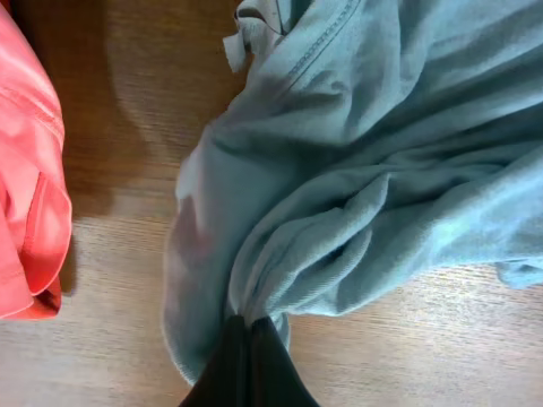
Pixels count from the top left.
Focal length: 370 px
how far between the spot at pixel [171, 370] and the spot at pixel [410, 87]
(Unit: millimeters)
Roughly 247 mm

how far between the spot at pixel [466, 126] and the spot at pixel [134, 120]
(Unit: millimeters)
Roughly 153 mm

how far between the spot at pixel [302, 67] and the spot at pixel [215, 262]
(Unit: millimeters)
Roughly 85 mm

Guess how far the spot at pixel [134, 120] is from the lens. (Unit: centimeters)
Roughly 17.7 cm

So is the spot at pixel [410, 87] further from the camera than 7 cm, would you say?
Yes

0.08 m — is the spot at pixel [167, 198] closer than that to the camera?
No

